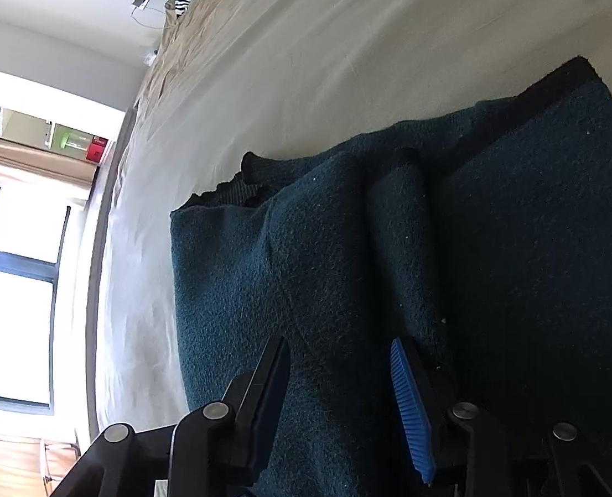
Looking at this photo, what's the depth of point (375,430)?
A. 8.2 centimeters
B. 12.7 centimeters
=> B
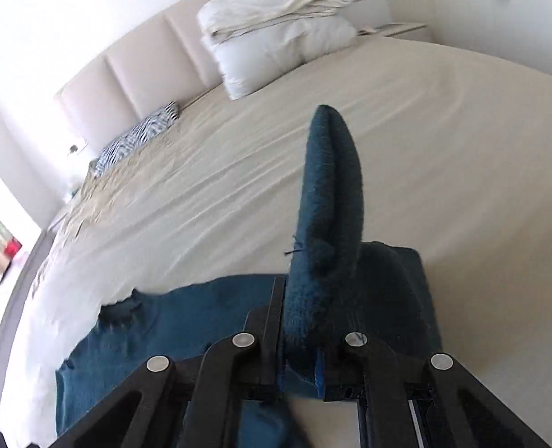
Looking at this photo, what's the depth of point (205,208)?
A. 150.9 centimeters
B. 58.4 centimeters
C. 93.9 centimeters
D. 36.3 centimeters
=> B
